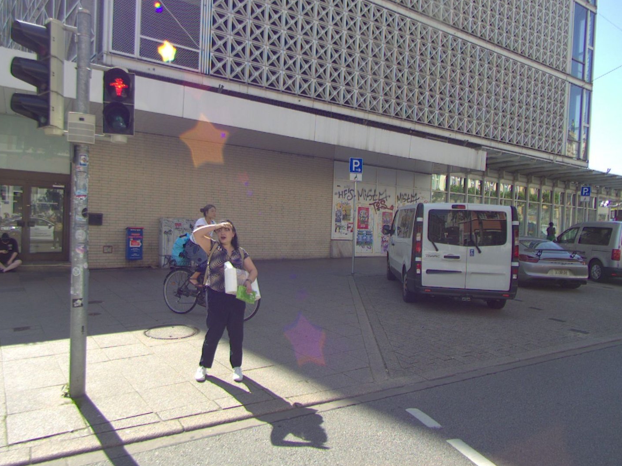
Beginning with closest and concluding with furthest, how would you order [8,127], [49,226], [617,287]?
[8,127] → [617,287] → [49,226]

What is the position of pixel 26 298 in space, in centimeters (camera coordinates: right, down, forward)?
(-501, 111, 715)

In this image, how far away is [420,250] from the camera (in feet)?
26.4

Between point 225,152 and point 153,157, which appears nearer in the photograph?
point 153,157

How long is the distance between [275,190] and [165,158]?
4.02 metres

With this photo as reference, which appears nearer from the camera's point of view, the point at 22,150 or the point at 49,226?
the point at 22,150

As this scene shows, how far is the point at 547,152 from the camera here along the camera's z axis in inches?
942

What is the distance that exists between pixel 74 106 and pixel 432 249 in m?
6.33

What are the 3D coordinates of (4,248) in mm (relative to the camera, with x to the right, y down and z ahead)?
(-7844, 389, 10327)

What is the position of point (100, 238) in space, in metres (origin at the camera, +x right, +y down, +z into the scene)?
(-6.00, 0.16, 11.73)

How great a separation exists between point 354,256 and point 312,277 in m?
6.04

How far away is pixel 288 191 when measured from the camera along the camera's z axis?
610 inches

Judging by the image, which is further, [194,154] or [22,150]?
[194,154]

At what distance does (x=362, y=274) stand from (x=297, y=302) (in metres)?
4.55

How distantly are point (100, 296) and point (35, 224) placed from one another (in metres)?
7.34

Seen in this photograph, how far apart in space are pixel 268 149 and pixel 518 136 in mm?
13784

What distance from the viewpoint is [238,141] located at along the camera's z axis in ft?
46.3

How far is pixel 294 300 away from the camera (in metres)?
7.99

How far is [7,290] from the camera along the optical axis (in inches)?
301

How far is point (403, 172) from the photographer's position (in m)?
18.9

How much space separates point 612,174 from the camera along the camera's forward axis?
25880 mm

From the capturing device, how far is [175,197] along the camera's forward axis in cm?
1300

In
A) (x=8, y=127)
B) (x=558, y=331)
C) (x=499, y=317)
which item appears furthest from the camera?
(x=8, y=127)
